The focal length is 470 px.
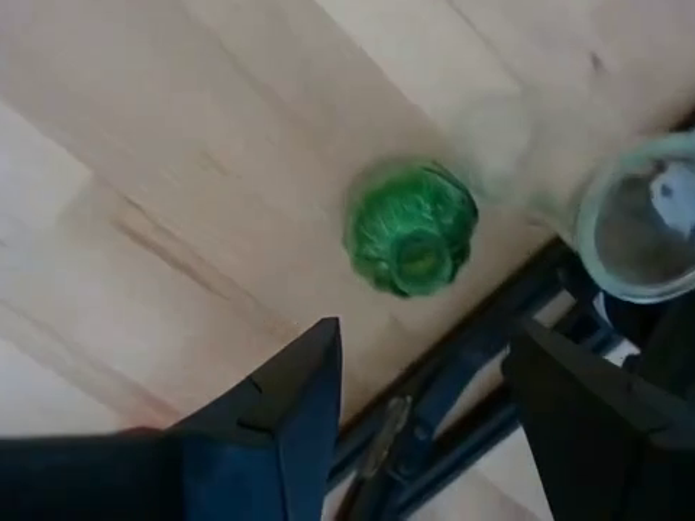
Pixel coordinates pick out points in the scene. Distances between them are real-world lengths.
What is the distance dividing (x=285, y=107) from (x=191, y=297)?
0.398ft

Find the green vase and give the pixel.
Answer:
[413, 230]

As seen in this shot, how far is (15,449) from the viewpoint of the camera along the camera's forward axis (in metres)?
0.038

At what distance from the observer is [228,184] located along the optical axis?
0.845ft

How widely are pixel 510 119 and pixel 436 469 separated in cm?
21.6

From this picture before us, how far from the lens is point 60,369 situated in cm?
30.1

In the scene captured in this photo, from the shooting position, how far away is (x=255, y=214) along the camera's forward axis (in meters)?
0.263

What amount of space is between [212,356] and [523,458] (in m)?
0.215

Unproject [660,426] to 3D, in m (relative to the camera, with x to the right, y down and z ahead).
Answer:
(0.041, 0.022, 0.058)

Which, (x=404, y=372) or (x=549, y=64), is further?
(x=404, y=372)

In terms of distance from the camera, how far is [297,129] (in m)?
0.246

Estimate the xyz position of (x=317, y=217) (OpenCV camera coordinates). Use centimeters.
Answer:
(-1.6, -2.3, 26.2)

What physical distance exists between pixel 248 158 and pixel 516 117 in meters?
0.142

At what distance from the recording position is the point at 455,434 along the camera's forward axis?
0.294 meters

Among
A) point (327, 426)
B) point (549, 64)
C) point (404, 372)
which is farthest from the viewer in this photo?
point (404, 372)

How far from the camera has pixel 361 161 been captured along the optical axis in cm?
25.0

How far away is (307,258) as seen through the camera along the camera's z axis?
0.886ft

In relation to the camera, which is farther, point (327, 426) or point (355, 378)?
point (355, 378)
